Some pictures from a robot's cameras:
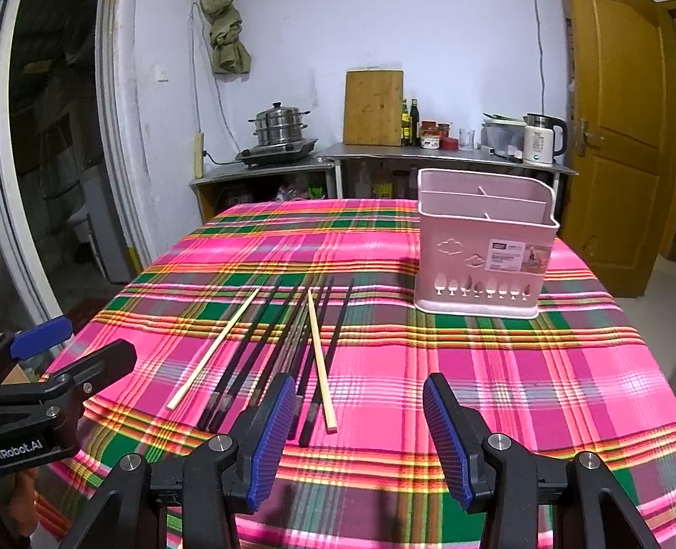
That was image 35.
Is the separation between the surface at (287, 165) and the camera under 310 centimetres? Yes
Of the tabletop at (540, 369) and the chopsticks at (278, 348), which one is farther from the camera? The chopsticks
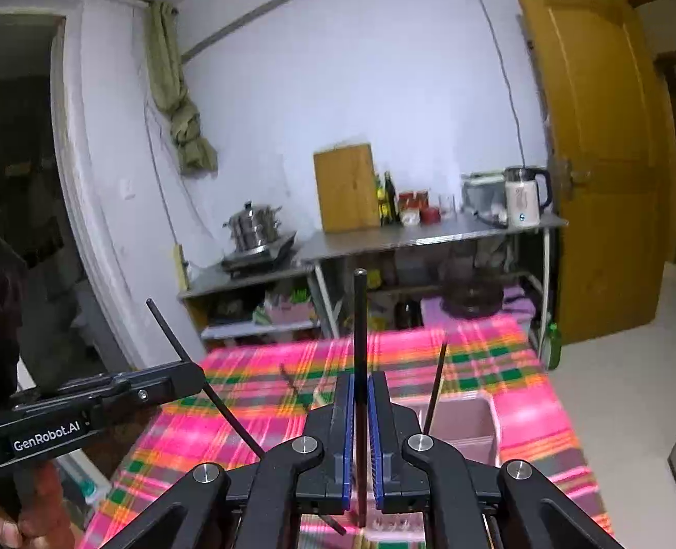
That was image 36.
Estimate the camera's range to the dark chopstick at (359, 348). 11.2 centimetres
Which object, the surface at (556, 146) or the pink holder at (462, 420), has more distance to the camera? The surface at (556, 146)
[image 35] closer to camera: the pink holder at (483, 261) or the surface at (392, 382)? The surface at (392, 382)
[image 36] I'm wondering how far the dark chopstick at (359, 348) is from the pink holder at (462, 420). 25.0 centimetres
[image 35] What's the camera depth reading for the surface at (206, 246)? 56.9 centimetres
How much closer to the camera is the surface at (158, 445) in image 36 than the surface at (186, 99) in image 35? 82.0 centimetres
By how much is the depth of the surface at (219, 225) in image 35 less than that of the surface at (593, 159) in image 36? 35.6 centimetres
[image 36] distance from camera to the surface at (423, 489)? 6.2 centimetres
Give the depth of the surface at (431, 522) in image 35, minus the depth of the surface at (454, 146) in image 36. -134.1 centimetres
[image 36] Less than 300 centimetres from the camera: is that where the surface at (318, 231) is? Yes
